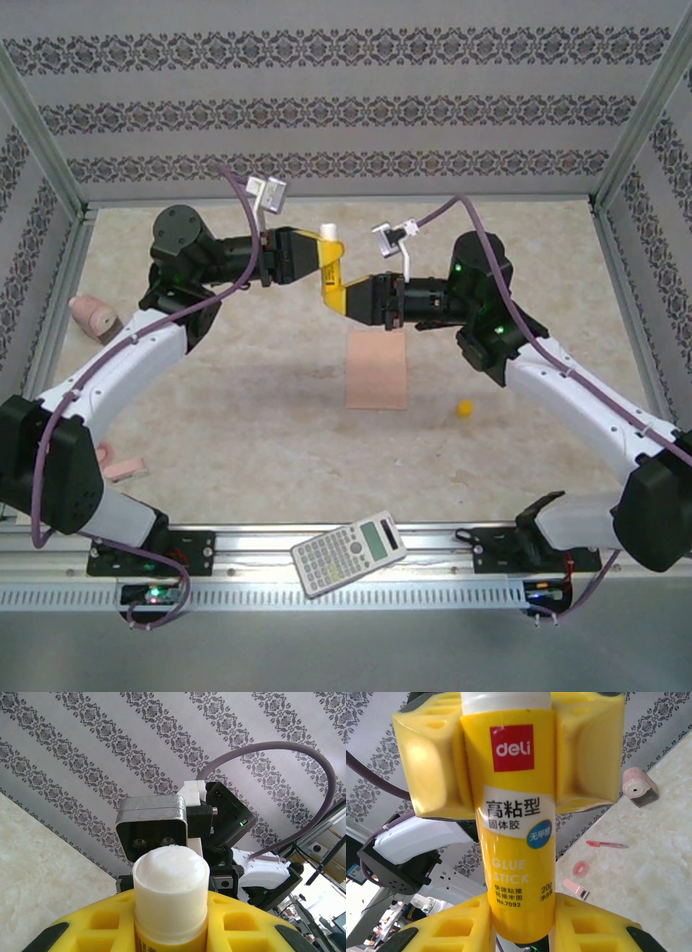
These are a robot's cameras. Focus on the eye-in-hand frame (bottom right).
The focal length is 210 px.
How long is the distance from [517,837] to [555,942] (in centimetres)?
3.9

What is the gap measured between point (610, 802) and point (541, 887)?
0.04 meters

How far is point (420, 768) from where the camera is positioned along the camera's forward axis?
0.194ft

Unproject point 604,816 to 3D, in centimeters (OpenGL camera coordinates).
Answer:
(26.4, 2.5, -65.8)

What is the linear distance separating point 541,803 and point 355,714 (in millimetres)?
740

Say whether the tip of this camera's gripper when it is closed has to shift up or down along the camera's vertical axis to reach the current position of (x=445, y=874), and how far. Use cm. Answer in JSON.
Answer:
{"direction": "down", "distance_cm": 6.3}

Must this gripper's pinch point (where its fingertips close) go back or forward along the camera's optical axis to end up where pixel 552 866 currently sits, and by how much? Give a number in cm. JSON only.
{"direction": "back", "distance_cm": 2.3}

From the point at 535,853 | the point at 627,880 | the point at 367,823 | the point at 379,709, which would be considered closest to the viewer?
the point at 535,853

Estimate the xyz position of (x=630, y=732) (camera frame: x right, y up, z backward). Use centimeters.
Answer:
(33.9, 28.0, -64.3)

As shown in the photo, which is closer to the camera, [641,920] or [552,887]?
[552,887]

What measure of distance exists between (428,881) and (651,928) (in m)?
0.40

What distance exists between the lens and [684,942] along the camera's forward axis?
1.047ft

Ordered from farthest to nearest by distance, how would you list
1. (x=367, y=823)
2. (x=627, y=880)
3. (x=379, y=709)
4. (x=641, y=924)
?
(x=367, y=823) > (x=379, y=709) > (x=627, y=880) > (x=641, y=924)

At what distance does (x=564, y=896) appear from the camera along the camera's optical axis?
86 mm

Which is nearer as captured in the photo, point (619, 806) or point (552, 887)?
point (552, 887)

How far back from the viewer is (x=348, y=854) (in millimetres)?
756

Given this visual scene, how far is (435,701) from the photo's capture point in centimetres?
7.8

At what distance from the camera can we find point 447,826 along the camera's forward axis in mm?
265

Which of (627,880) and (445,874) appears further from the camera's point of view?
(627,880)

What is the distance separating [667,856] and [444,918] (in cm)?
47.5

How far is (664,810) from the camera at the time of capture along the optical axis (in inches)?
19.32

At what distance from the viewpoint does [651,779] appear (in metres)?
0.59

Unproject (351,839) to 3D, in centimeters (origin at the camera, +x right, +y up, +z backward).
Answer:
(-59.6, -5.3, -74.9)

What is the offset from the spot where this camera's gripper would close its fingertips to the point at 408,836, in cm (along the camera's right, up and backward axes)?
(-15.9, 1.7, -20.9)

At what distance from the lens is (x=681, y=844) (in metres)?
0.41

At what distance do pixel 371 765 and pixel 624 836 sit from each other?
743mm

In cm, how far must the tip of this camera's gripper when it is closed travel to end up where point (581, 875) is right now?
52.2
